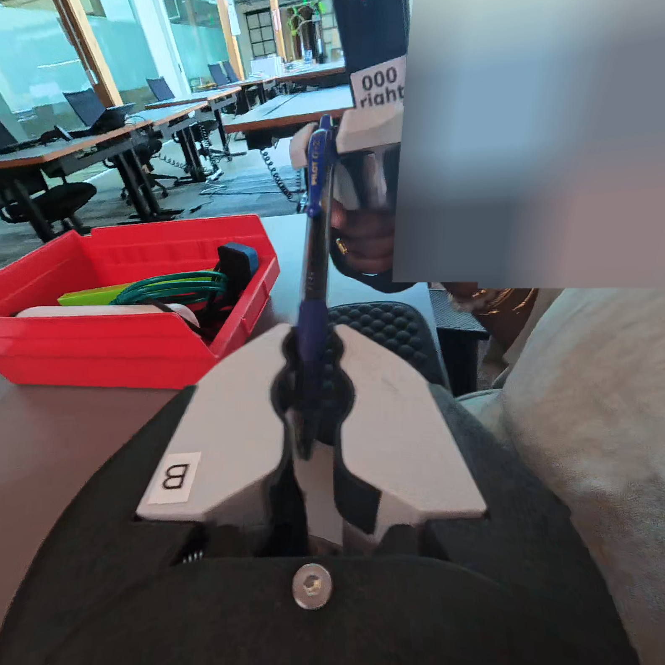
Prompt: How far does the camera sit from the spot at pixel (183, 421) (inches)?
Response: Somewhere near 3.2in.

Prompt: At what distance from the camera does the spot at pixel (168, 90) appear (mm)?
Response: Roughly 4220mm from the viewpoint.

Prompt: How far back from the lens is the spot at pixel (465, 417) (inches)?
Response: About 3.3in from the camera.

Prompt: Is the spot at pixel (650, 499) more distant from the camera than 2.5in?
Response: yep

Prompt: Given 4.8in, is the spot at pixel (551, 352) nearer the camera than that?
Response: nope

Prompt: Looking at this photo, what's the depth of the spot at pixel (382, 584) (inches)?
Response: Around 1.9in.

